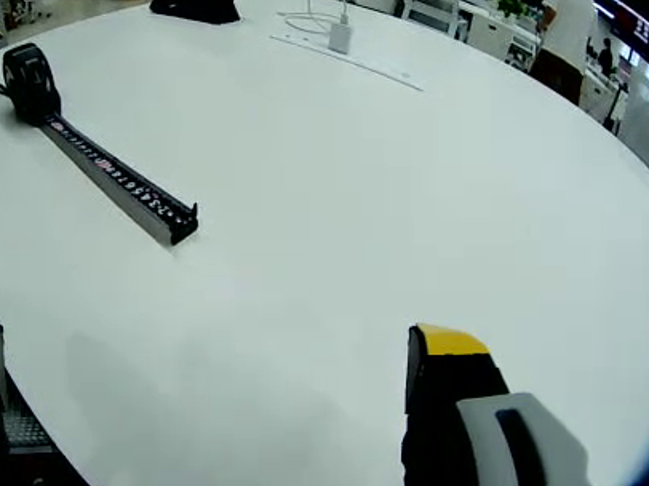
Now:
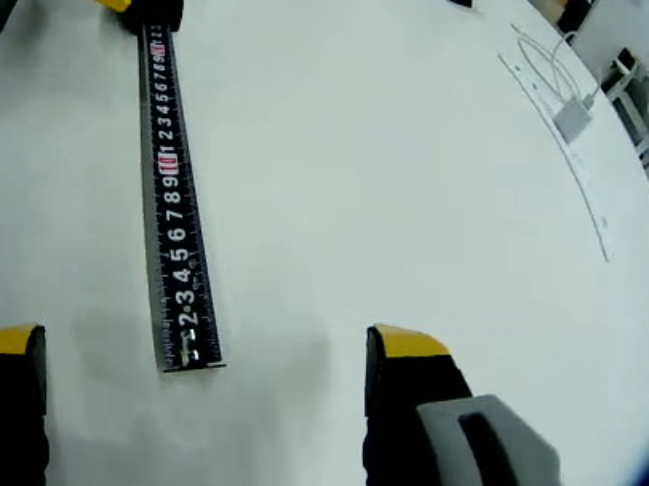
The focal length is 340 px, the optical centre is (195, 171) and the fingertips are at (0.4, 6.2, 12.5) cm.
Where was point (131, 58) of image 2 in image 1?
[42, 140]
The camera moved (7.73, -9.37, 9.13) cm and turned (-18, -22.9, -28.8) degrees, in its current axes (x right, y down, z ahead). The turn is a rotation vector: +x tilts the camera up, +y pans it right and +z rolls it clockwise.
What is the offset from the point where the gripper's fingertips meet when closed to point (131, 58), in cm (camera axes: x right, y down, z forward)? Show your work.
Same point in image 1: (42, 140)
Lens distortion: too large to triangulate
Depth: about 23.8 cm
Right of the camera: about -4.7 cm
Down from the camera: about -8.3 cm
From the fingertips = (right, down, depth) - fingertips = (-4.7, -8.3, 23.8) - (0.4, 6.2, 12.5) = (-5.1, -14.5, 11.3) cm
Between the fingers? no
